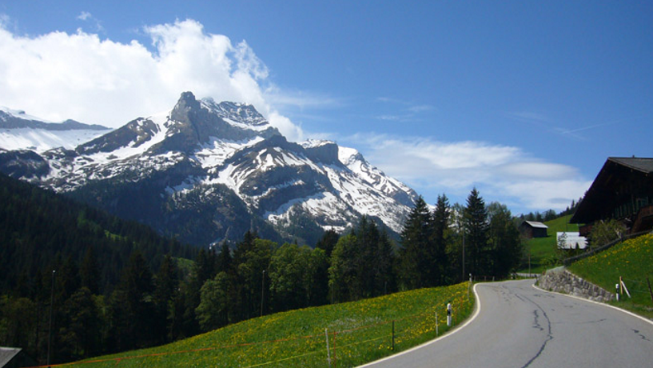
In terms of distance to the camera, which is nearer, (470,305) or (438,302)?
(470,305)

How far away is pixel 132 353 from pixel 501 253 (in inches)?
2410

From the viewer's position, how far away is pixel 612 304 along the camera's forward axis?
2489 centimetres

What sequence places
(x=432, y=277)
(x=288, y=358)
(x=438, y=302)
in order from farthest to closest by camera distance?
(x=432, y=277) > (x=438, y=302) > (x=288, y=358)

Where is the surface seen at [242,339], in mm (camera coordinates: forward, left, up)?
(33980, 6872, -12756)

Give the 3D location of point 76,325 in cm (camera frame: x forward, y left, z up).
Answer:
(7060, 4280, -2418)

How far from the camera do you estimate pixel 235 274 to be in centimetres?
7868

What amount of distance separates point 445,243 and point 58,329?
67262 mm

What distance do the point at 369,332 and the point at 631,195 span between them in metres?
38.8

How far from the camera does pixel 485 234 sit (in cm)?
7039

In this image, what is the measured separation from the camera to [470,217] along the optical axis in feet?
232

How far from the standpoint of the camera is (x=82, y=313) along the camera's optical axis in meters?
71.0

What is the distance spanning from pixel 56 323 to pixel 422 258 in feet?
208

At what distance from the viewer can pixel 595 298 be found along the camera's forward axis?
92.3 ft

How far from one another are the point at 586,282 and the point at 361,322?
16700mm

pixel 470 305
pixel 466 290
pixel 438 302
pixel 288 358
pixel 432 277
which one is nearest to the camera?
pixel 288 358

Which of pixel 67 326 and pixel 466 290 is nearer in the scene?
pixel 466 290

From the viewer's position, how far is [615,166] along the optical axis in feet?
150

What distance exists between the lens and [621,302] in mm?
24876

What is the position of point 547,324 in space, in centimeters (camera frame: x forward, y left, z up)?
(1907, -1001, -638)

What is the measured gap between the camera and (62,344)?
227ft

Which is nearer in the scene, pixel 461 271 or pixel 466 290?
pixel 466 290

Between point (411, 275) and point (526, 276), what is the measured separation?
19.8 m
